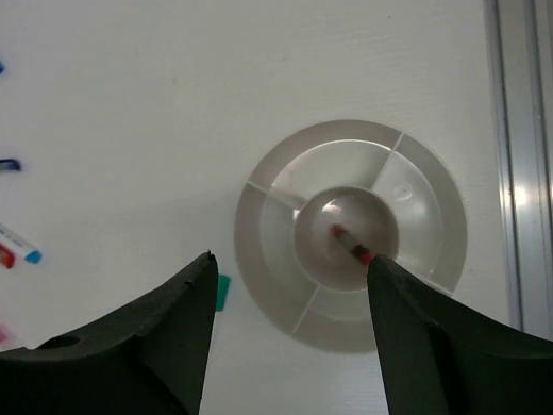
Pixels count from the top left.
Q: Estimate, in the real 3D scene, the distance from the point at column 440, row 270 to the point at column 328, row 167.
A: 9.5 centimetres
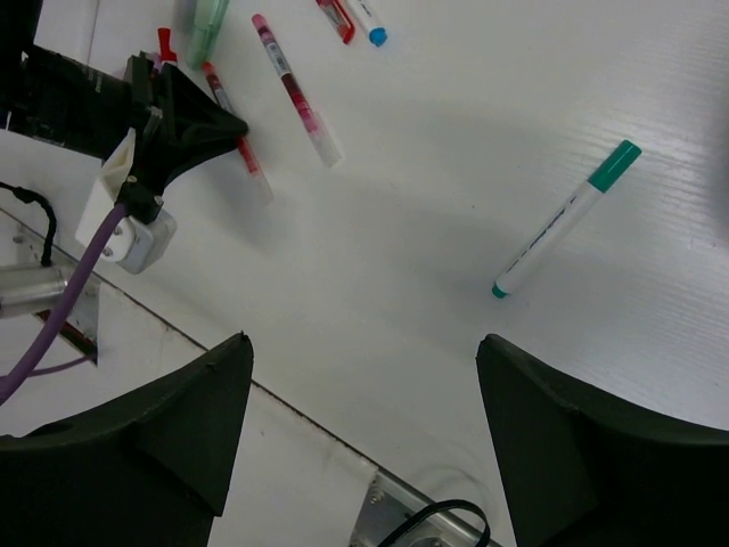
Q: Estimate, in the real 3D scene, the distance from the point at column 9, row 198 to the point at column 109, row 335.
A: 27.3 centimetres
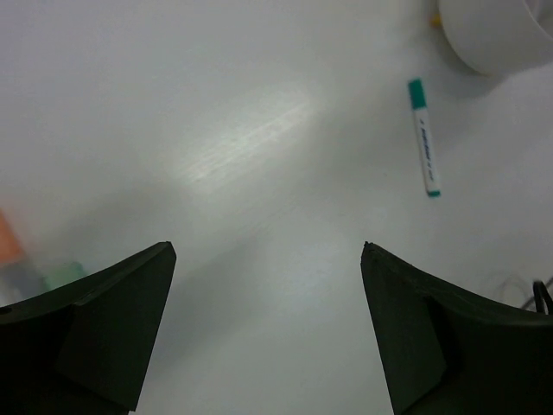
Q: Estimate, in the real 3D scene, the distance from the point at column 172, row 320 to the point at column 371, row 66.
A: 29.8 centimetres
